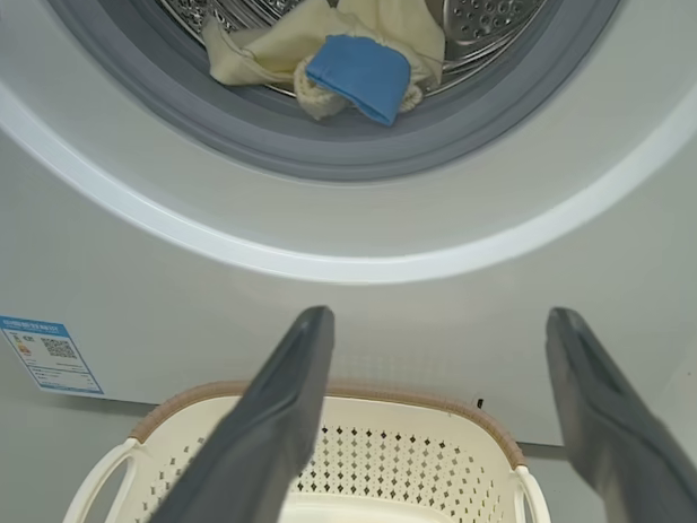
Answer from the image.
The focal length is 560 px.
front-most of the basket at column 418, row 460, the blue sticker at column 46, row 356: the basket
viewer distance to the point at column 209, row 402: 44.6cm
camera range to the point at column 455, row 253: 38.2cm
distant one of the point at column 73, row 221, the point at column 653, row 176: the point at column 73, row 221
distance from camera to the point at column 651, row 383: 42.5cm
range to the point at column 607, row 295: 36.9cm
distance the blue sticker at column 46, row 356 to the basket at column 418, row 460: 34.5cm
